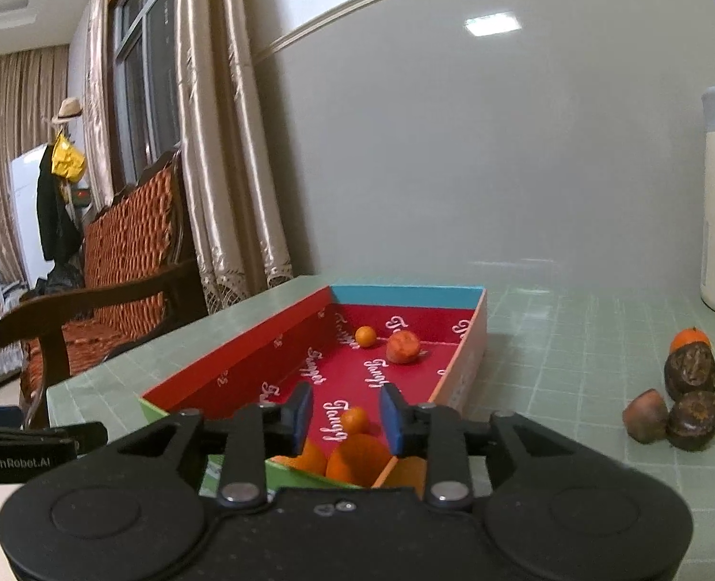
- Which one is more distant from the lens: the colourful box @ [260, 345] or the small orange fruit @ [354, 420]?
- the colourful box
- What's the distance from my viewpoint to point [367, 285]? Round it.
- about 0.35 meters
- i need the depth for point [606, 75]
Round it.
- about 0.33 meters
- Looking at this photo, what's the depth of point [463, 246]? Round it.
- about 0.55 meters
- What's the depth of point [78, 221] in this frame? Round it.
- about 1.79 meters
